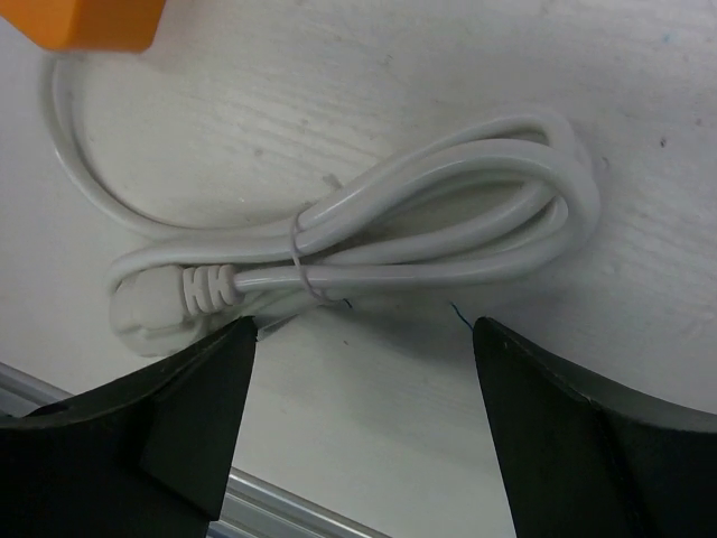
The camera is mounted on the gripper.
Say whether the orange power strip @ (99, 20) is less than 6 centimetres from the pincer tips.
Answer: no
